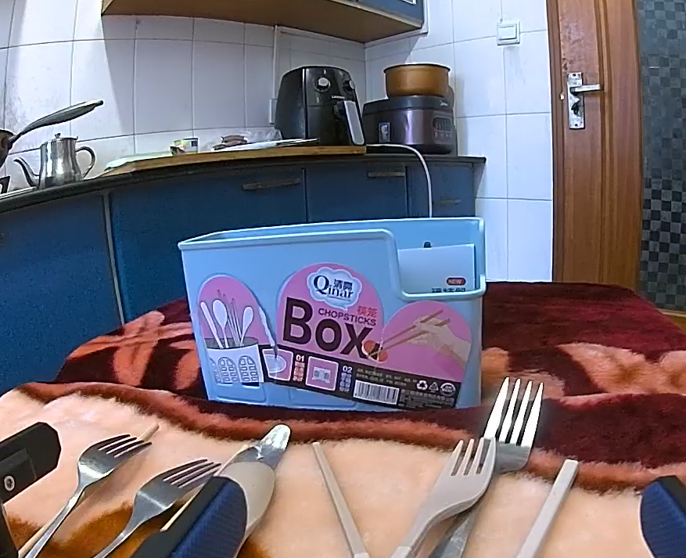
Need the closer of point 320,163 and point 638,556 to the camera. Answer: point 638,556
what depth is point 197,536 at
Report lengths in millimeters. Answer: 83
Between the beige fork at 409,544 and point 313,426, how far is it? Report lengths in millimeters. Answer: 119
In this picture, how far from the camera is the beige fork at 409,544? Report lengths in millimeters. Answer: 148
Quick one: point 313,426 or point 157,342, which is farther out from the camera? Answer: point 157,342
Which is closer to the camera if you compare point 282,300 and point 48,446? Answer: point 48,446
